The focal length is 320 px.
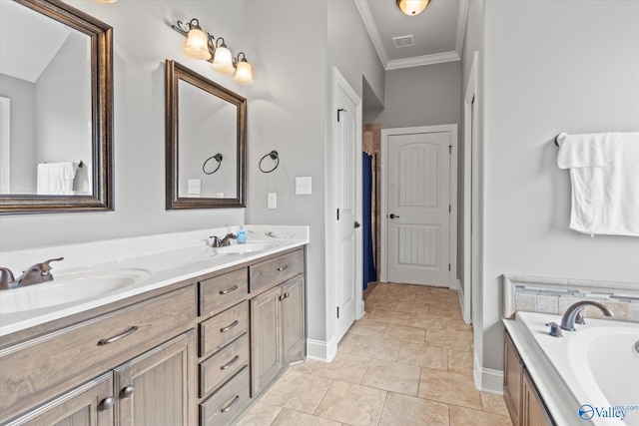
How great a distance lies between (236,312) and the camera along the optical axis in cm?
160

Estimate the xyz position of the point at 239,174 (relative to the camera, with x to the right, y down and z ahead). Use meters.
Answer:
(-0.60, -0.29, 2.39)

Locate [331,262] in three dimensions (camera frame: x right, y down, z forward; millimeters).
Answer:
(92, 369, 2359)

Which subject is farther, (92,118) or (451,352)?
(451,352)

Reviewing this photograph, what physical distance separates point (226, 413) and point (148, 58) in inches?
73.4

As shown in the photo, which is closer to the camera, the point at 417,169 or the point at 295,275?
the point at 295,275

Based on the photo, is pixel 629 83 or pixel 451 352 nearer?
pixel 629 83

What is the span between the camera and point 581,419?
40.5 inches

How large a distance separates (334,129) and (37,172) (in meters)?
1.72

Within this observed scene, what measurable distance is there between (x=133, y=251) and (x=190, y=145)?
740 millimetres

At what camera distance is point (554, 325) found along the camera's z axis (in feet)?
5.20

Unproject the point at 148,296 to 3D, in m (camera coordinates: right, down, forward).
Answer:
(-0.61, 0.30, 1.13)

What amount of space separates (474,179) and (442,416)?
1444 mm

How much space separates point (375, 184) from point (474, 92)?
6.93 feet

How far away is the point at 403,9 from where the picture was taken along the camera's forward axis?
2881 millimetres

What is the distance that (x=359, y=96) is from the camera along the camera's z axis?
3.09 metres

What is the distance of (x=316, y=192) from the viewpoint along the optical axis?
2277 mm

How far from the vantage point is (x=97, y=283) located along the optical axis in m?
1.26

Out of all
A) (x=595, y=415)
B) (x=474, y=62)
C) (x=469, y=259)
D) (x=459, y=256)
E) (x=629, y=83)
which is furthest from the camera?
(x=459, y=256)

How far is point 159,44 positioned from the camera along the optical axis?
1.77m

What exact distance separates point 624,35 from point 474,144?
0.89 meters

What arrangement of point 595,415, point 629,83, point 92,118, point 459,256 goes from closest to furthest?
1. point 595,415
2. point 92,118
3. point 629,83
4. point 459,256

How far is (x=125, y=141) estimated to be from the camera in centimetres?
159
